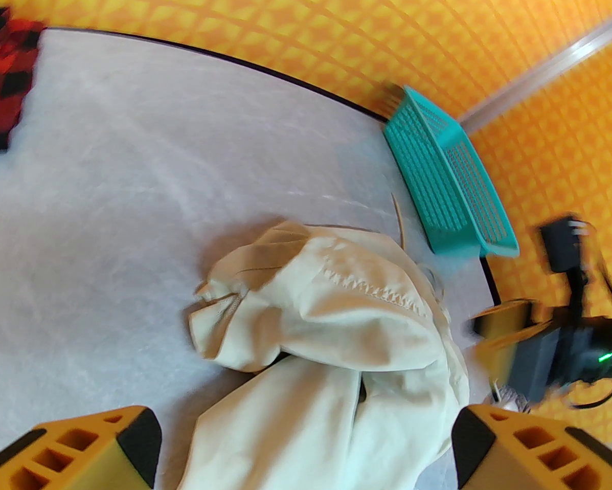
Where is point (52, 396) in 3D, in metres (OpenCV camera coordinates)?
(-0.177, 0.105, 0.168)

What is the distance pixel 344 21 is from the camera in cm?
45.3

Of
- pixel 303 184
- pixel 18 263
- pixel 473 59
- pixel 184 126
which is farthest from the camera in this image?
pixel 473 59

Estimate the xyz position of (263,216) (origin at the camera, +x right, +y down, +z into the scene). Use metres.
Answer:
(-0.045, -0.030, 0.361)

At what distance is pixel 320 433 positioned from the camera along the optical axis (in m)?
0.212

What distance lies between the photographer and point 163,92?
345 millimetres

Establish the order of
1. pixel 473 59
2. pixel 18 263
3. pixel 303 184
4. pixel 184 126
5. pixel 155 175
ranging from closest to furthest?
pixel 18 263
pixel 155 175
pixel 184 126
pixel 303 184
pixel 473 59

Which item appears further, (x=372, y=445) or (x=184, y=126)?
(x=184, y=126)

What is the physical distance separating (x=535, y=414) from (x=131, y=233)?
2.906 feet

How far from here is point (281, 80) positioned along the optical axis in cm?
50.7

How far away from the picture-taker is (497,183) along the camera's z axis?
0.737m

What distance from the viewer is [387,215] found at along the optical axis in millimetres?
515

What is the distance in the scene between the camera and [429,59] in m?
0.564

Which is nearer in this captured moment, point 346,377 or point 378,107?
point 346,377

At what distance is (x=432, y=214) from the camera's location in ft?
1.798

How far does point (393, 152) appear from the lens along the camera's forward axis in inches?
24.21

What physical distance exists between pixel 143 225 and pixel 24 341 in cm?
14.6

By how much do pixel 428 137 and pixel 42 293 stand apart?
58.2 centimetres

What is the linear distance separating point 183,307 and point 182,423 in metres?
0.096

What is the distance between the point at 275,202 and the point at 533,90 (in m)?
0.737

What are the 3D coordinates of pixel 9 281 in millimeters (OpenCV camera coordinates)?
(-221, 25, 176)

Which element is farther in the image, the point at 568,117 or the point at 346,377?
the point at 568,117

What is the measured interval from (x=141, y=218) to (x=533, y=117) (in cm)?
84.9
